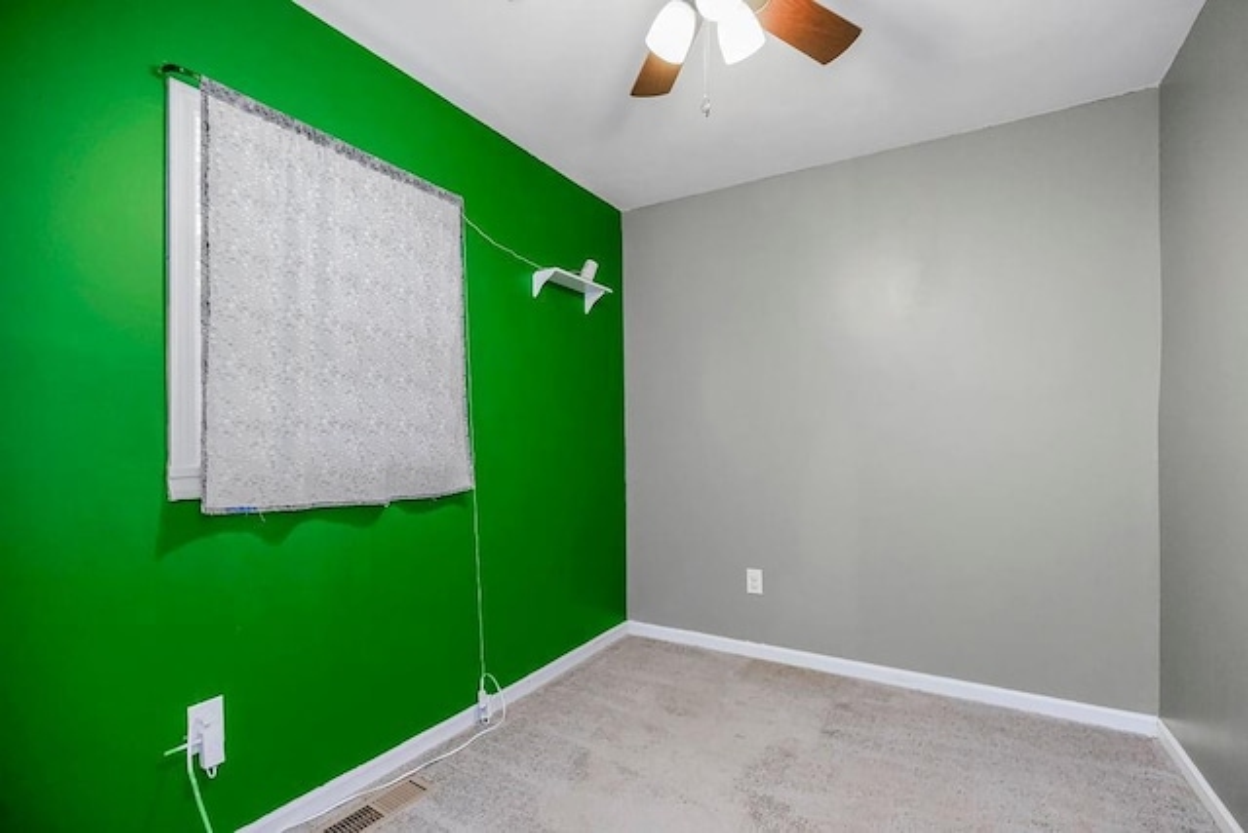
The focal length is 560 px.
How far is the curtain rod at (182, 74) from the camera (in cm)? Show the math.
Edges: (159, 67), (201, 79)
Physical size ≈ 10.6 cm
Apparent size = √((201 - 159)² + (79 - 67)²) = 44 px
Distance from the camera = focal length · physical size / apparent size = 560 · 10.6 / 44 = 134.9 cm
